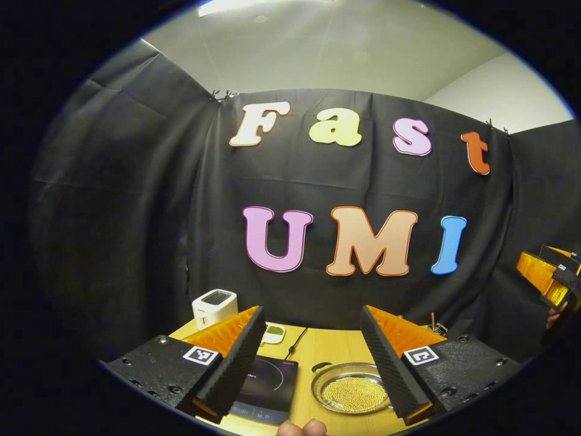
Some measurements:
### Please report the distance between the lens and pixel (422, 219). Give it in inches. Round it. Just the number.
24

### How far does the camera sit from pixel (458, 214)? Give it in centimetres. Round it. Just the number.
58

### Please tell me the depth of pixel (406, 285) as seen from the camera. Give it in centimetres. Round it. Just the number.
63

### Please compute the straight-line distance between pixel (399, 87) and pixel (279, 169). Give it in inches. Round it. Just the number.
39

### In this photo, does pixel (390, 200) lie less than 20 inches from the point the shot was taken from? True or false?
false

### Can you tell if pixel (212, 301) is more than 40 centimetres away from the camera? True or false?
true

